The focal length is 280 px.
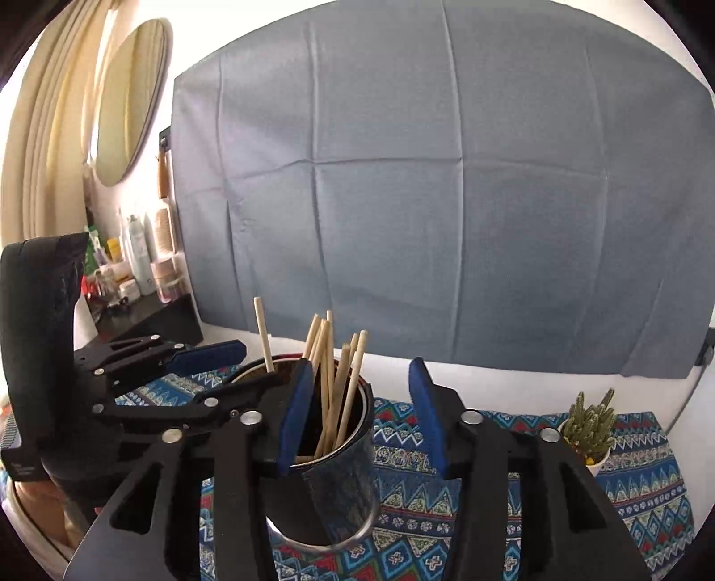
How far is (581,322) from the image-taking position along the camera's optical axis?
307mm

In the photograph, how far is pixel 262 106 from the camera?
1.156 feet

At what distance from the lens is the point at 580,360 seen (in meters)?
0.326

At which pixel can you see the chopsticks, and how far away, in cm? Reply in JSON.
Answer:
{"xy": [335, 380], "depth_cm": 18.1}

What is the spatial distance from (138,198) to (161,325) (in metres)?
0.373

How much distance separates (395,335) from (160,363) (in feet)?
1.130

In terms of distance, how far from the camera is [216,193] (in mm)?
448

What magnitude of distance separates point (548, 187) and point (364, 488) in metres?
0.377

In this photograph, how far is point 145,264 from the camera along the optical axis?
591mm

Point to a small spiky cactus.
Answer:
[588,423]

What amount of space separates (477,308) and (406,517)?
283 mm

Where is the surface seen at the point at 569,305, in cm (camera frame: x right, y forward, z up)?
(30.3, 30.7, -1.2)

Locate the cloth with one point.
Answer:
(635, 461)

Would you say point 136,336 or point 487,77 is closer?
point 487,77

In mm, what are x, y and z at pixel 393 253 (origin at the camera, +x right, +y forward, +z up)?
(51, 376, 61)

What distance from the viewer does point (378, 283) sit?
0.403 metres

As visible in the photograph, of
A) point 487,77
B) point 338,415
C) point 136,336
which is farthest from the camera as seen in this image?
point 136,336

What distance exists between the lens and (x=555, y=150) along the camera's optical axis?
24.2cm

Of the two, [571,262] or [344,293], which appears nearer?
[571,262]

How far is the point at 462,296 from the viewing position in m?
0.363
